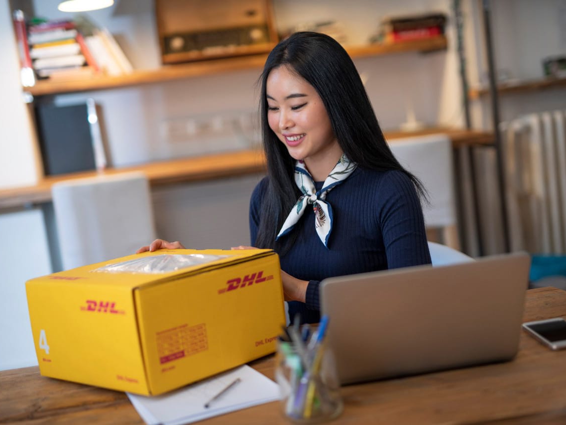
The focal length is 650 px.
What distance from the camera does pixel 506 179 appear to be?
349cm

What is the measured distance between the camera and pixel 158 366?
3.22 feet

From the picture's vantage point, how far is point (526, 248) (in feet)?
11.8

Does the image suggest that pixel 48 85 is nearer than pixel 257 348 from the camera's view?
No

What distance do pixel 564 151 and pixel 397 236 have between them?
229 centimetres

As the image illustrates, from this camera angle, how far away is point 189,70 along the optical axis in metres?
3.24

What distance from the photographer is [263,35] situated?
3.38 meters

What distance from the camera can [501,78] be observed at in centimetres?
350

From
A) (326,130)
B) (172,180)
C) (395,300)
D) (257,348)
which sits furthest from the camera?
(172,180)

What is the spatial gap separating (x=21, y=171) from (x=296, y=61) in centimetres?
216

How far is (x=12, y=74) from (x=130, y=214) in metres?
1.06

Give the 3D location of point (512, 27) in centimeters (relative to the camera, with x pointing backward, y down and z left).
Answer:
(-352, -100, -124)

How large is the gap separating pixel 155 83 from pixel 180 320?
2.72 metres

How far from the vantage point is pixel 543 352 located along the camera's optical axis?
105 cm

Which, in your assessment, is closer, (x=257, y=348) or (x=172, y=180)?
(x=257, y=348)

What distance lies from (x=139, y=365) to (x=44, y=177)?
2.58 m

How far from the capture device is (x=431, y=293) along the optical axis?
94 cm

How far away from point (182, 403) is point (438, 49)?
2.93m

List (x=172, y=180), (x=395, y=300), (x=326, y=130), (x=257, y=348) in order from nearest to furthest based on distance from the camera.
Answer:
(x=395, y=300)
(x=257, y=348)
(x=326, y=130)
(x=172, y=180)

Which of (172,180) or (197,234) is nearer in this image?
(172,180)

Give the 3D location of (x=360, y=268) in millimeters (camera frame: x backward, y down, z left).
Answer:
(-1492, 129, -178)

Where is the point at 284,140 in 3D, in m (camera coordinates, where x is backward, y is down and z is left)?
(-1.55, -0.17, 0.00)

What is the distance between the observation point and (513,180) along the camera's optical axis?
346 centimetres
